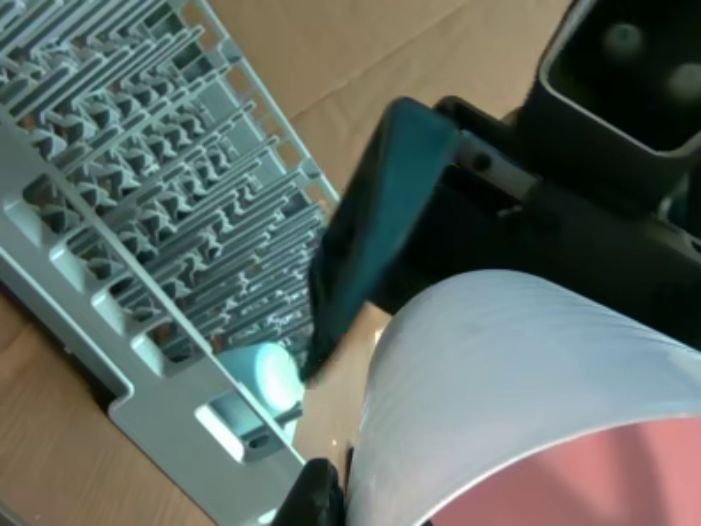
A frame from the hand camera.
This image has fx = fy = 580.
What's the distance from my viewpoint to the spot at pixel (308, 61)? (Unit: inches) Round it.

33 inches

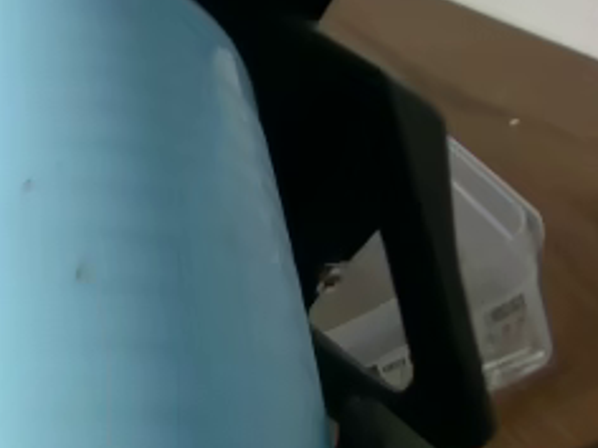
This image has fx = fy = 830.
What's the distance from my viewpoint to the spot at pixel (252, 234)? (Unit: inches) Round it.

4 inches

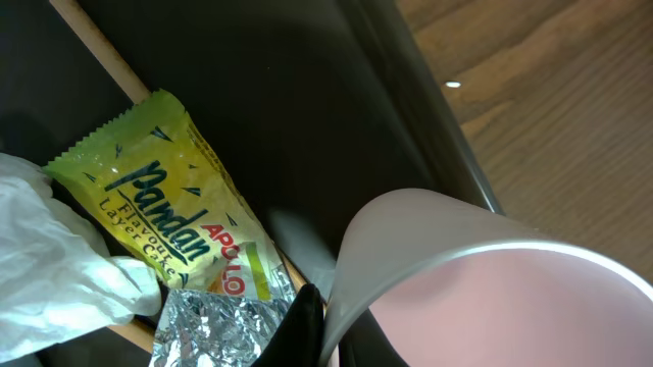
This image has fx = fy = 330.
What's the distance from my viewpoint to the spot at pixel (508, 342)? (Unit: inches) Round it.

4 inches

